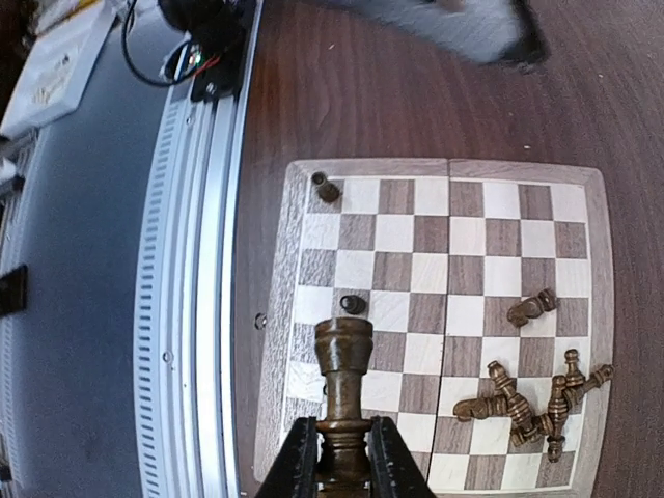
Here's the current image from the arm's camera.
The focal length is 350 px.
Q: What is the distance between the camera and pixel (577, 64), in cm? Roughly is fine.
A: 30
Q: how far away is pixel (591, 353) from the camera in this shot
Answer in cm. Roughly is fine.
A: 21
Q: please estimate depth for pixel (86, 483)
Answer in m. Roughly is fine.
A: 0.30
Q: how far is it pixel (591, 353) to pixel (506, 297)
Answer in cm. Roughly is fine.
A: 9
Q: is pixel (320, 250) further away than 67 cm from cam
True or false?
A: False.
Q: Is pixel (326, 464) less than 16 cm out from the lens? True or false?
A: True.
